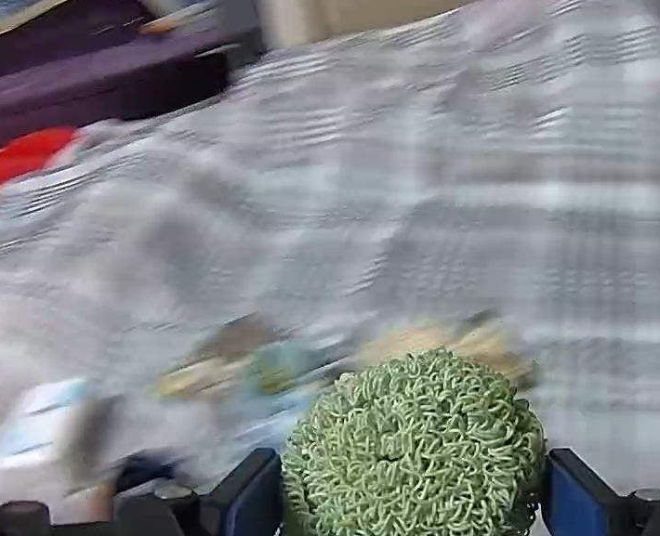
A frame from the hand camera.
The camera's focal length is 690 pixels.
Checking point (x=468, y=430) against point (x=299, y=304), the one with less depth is point (x=468, y=430).
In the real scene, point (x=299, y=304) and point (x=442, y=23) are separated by 18.5 inches, point to point.
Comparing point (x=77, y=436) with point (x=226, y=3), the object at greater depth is point (x=226, y=3).
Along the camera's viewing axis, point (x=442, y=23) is 30.3 inches out.
